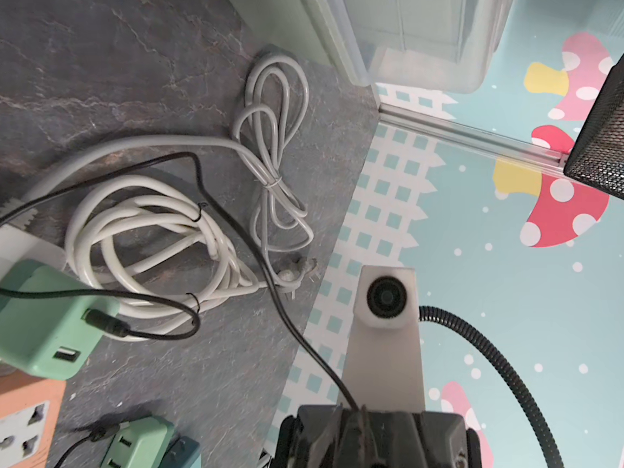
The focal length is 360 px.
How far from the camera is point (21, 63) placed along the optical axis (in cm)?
21.5

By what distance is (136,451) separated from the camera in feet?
1.15

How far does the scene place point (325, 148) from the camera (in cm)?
57.6

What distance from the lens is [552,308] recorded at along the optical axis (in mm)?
637

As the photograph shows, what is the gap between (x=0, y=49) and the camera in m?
0.21

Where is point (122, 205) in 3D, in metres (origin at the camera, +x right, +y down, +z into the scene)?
(-0.126, -0.019, 0.279)

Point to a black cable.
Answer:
(297, 335)

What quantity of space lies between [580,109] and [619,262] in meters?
0.30

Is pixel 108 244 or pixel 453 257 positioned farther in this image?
pixel 453 257

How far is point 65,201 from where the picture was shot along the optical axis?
257mm

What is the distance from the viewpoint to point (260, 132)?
15.03 inches

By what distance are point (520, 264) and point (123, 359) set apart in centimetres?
66.9

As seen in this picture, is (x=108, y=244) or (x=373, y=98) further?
(x=373, y=98)

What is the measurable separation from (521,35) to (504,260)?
0.40m

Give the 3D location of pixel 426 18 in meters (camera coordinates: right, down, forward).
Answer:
(0.080, -0.139, 0.240)

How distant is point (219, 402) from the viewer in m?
0.52

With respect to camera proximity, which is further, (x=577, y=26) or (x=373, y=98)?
(x=373, y=98)

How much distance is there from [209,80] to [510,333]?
0.65 meters
